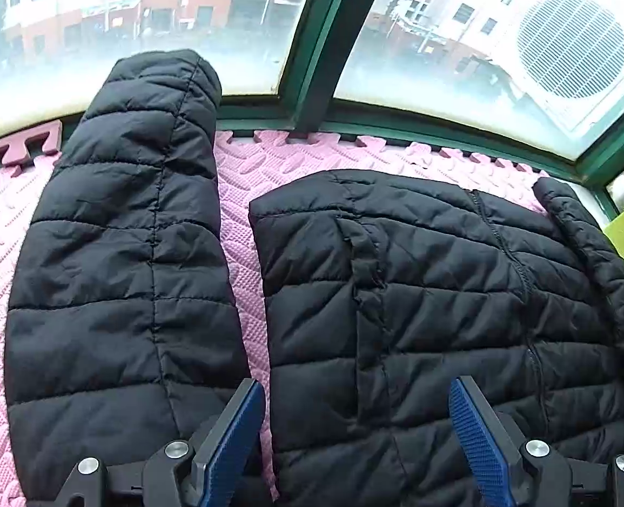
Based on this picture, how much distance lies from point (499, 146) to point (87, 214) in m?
0.547

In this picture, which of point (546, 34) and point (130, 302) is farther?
point (546, 34)

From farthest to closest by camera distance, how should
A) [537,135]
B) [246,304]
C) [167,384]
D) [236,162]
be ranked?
1. [537,135]
2. [236,162]
3. [246,304]
4. [167,384]

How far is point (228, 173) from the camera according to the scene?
0.289 meters

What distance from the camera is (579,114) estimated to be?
422mm

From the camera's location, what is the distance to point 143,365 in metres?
0.148

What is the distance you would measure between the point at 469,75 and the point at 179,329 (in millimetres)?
408

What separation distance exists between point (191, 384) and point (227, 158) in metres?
0.214

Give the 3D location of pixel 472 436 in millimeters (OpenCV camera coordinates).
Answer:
(44, 51, 75)

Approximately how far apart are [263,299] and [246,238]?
0.172ft

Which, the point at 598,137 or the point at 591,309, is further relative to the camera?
the point at 598,137

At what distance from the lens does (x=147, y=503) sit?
48mm

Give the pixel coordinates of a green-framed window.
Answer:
(312, 26)

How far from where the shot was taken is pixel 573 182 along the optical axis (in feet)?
1.828

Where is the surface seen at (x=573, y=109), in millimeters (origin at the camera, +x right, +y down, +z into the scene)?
(439, -273, 409)

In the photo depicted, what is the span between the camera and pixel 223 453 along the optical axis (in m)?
0.070

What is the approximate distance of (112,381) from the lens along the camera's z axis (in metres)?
0.138

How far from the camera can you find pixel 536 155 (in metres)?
0.507
